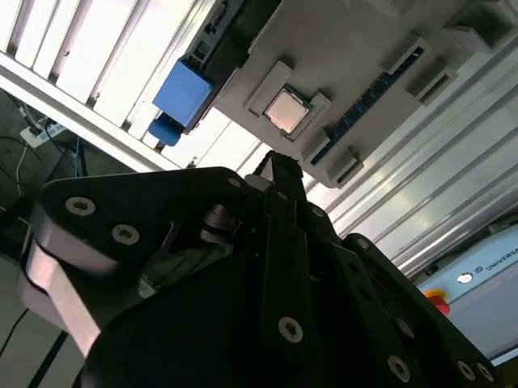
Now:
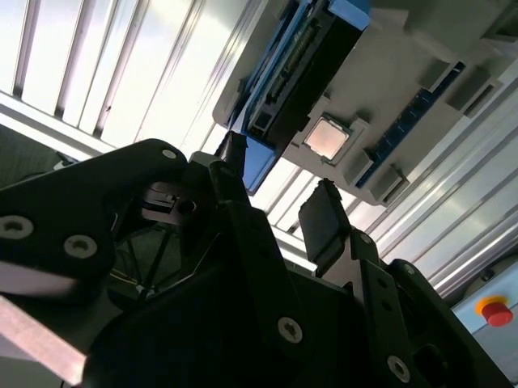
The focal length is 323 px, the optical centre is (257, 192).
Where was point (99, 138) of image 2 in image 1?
[54, 84]
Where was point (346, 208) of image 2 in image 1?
[305, 187]
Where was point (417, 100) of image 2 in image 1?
[377, 83]
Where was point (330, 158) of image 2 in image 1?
[289, 132]
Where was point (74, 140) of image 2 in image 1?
[27, 83]
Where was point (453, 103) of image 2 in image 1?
[411, 90]
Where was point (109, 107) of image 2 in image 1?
[67, 53]
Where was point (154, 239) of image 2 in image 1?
hidden
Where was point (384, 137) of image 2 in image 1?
[343, 117]
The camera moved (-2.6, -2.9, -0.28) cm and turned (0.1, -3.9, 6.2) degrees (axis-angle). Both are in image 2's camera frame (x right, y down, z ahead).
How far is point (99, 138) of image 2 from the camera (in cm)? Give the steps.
Same point in image 1: (54, 84)
Lens distortion: small
With the camera's turn undone = (54, 84) rotated by (-0.1, 3.9, -6.2) degrees = (74, 109)
Shift in y = 109 − 138 = -29 px
Pixels from centre = 109 − 192 = -83 px
Depth = (focal length × move down − pixels from centre × move ahead) ÷ shift = (323 × (-2.9) − (-83) × (-0.28)) ÷ (-29) = (-936.7 − 23.24) ÷ (-29) = -959.94 ÷ (-29) = 33.1 cm
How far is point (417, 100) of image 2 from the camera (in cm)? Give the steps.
Same point in image 1: (377, 83)
Lens distortion: small
With the camera's turn undone = (377, 83) rotated by (-0.1, 3.9, -6.2) degrees = (390, 67)
Shift in y = 67 − 100 = -33 px
Pixels from centre = 67 − 192 = -125 px
Depth = (focal length × move down − pixels from centre × move ahead) ÷ shift = (323 × (-2.9) − (-125) × (-0.28)) ÷ (-33) = (-936.7 − 35) ÷ (-33) = -971.7 ÷ (-33) = 29.4 cm
